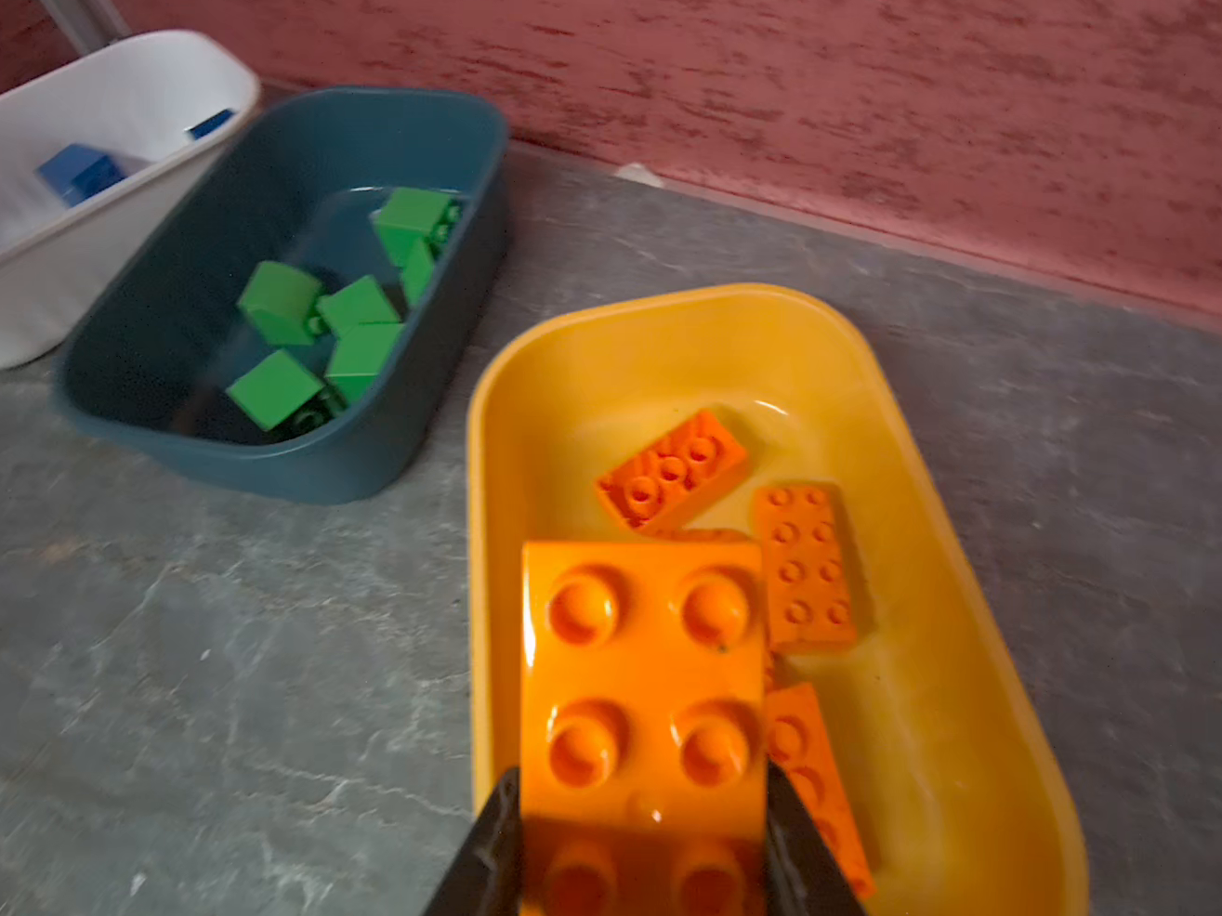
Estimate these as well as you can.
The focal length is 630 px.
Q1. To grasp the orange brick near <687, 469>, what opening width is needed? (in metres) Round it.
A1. Approximately 0.04 m.

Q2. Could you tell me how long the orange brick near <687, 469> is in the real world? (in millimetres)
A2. Approximately 64 mm.

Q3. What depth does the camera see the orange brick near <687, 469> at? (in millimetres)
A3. Approximately 284 mm.

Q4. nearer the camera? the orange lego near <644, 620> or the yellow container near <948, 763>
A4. The orange lego.

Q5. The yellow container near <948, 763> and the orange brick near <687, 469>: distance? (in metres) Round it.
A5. Approximately 0.14 m.

